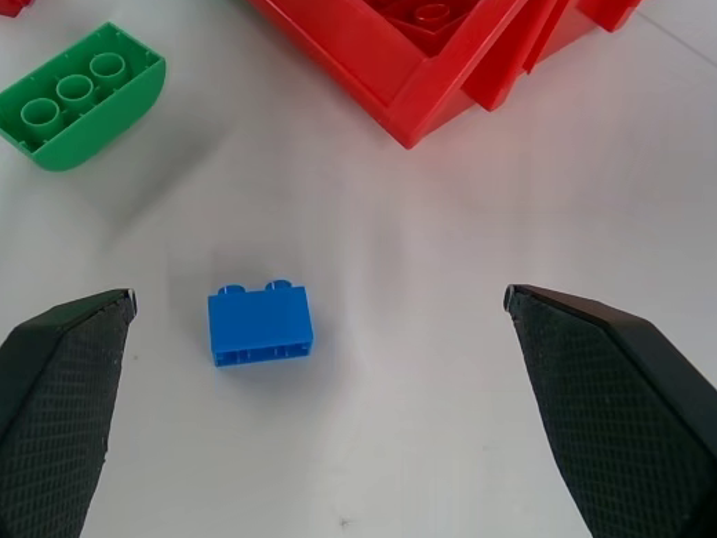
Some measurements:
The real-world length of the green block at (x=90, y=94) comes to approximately 6 centimeters.
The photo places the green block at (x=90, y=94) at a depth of 19 centimeters.
